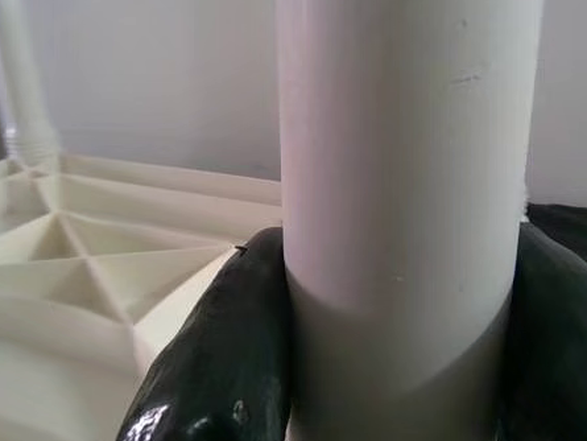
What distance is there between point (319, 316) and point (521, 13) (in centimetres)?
4.4

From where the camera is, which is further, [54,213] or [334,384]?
[54,213]

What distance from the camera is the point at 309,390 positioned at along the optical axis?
76 millimetres

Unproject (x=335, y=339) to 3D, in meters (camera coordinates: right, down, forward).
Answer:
(0.006, 0.015, 0.069)

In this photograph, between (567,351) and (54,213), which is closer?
(567,351)

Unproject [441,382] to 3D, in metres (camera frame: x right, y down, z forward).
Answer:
(0.019, 0.021, 0.067)

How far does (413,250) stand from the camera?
6.2cm

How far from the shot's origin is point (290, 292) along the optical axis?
75 millimetres

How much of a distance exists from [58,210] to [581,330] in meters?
0.44

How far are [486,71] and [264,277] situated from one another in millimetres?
38

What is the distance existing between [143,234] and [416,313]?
1.114 feet

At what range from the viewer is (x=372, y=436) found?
0.07 metres

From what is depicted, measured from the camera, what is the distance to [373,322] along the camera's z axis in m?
0.07

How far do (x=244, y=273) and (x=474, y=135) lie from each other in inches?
1.38

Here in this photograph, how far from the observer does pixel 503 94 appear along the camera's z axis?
0.06m

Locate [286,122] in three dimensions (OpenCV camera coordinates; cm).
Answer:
(-0.1, -1.3, 6.9)

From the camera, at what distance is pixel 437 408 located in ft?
0.22

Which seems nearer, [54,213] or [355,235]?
[355,235]

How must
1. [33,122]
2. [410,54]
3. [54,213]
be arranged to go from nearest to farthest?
[410,54] → [54,213] → [33,122]

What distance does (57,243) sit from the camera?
0.38 metres

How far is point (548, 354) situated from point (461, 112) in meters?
0.03

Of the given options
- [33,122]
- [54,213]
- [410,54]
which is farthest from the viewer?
[33,122]

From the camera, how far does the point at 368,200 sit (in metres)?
0.06
